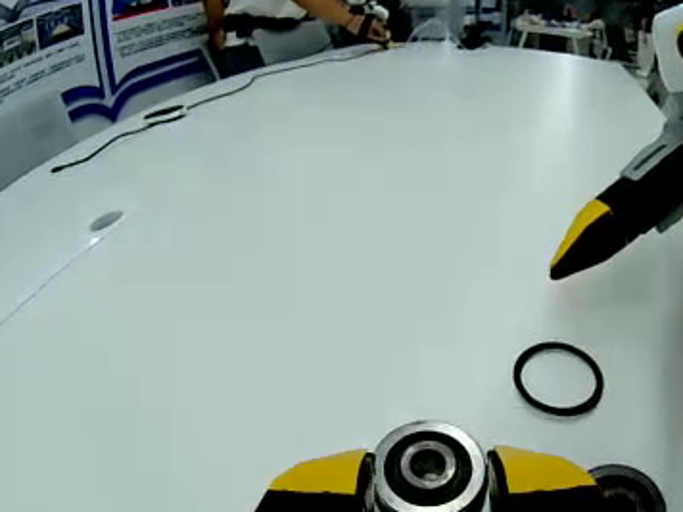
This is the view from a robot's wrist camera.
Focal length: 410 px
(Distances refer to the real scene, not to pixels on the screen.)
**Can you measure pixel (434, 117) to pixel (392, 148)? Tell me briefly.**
About 136 mm, straight-line.

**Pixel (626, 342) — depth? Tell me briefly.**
Approximately 174 mm.

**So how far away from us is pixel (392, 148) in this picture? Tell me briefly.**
Estimated at 438 mm.

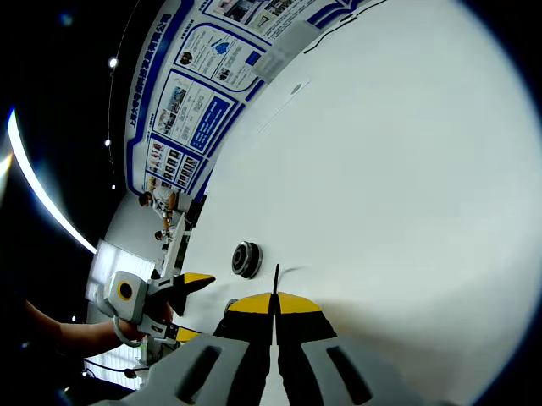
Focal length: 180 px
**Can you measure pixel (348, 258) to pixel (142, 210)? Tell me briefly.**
About 4952 mm, straight-line.

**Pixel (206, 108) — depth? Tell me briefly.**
Approximately 2011 mm.

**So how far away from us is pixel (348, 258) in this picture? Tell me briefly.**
Estimated at 111 mm.

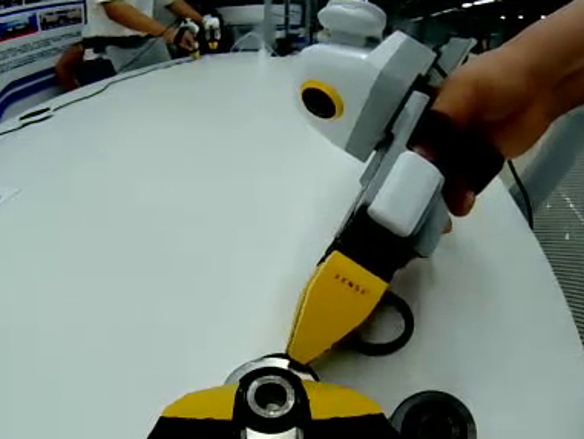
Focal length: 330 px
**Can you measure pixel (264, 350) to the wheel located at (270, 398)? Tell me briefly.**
About 34 mm, straight-line.

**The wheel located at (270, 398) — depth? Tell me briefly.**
Approximately 124 mm.

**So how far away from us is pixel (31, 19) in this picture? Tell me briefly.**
Estimated at 1342 mm.

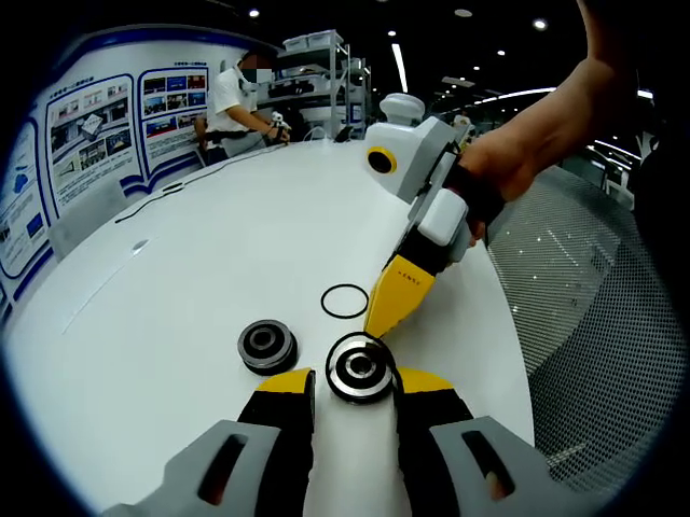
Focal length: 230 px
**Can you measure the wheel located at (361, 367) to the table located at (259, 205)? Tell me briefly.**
About 385 mm, straight-line.

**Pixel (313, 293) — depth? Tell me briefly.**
Approximately 215 mm.

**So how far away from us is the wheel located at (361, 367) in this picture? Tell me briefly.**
Estimated at 132 mm.

